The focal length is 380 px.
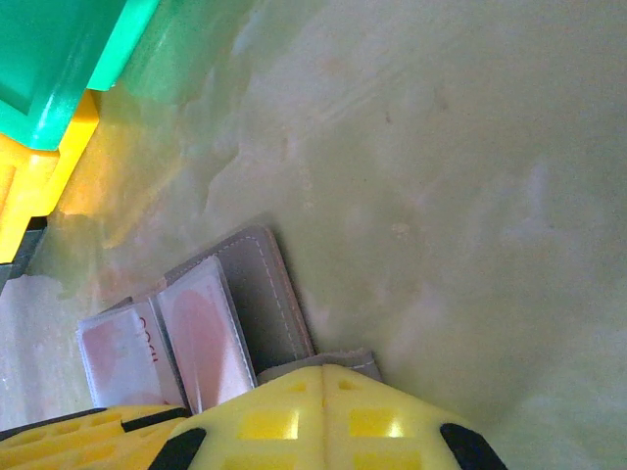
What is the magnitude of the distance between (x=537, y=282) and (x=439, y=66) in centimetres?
4.3

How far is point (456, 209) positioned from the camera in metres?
0.07

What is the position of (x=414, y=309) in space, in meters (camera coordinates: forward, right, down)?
(0.080, 0.021, 0.016)

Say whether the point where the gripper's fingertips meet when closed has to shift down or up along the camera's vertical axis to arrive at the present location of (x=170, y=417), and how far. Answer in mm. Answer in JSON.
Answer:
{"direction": "down", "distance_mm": 28}

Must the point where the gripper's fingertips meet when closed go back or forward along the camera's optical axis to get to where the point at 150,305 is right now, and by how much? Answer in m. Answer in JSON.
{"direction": "forward", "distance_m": 0.048}

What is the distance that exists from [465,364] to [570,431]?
0.062ft

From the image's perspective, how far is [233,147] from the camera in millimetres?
114

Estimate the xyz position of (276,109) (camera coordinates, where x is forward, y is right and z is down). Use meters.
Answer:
(0.100, -0.010, -0.033)

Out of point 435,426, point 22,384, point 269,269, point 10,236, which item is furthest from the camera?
point 22,384

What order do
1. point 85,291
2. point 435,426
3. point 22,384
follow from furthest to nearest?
point 22,384 > point 85,291 > point 435,426

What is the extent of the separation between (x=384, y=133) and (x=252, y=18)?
2.12 inches

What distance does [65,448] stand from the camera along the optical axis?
4.73 inches

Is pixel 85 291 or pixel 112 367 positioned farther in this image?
pixel 85 291

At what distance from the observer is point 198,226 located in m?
0.13

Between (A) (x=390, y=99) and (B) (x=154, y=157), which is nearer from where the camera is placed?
(A) (x=390, y=99)

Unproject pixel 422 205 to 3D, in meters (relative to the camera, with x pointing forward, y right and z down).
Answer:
(0.077, 0.021, -0.006)

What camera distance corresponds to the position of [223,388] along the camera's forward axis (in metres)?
0.11

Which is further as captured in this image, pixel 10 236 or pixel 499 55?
pixel 10 236

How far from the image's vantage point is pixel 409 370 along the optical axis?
83 mm

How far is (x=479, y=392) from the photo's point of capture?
0.240 ft

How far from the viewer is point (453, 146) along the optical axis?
0.234 feet

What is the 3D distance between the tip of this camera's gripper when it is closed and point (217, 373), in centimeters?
3.4

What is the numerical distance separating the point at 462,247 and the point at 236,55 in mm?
82

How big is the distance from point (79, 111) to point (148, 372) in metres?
0.12

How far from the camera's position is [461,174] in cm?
7.1

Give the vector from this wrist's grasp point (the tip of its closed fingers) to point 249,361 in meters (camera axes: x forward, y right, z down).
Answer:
(0.008, -0.019, -0.003)

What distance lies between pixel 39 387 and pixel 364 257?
14.44 inches
